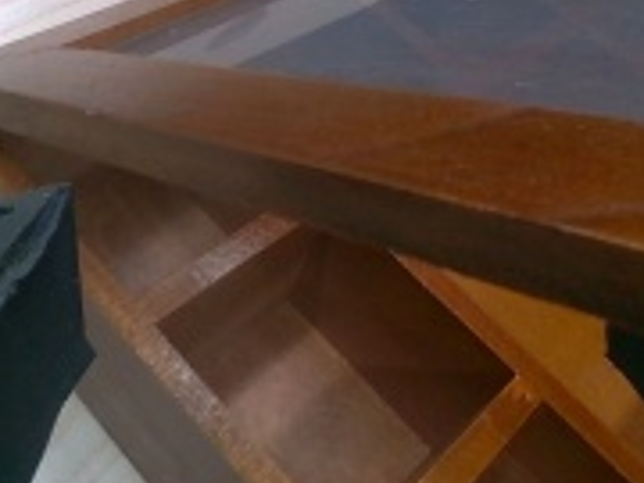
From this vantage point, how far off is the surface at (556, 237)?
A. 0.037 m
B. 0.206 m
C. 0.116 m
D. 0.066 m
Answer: D.
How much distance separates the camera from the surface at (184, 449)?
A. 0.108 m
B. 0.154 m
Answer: B.
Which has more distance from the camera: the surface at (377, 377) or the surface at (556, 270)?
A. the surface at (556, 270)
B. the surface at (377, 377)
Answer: B.
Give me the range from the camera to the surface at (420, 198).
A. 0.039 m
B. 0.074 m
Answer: B.
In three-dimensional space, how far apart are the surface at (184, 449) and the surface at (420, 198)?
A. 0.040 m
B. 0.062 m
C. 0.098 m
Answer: C.
